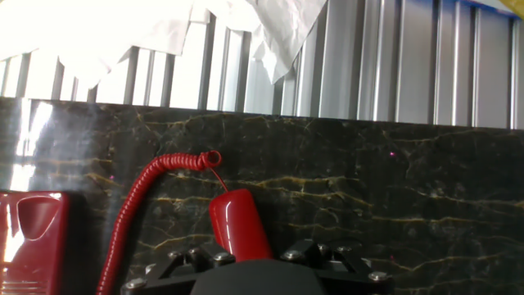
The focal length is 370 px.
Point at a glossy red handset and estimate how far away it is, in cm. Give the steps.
Location: (241, 237)
Edges: (216, 236), (261, 221)
Apparent size = √((261 - 216)² + (236 - 221)²) = 47 px
Real size ≈ 4.5 cm
Depth = focal length · real size / apparent size = 370 · 4.5 / 47 = 35.4 cm
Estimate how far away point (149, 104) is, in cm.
39.3
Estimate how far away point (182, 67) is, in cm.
39.7
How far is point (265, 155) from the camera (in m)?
0.382
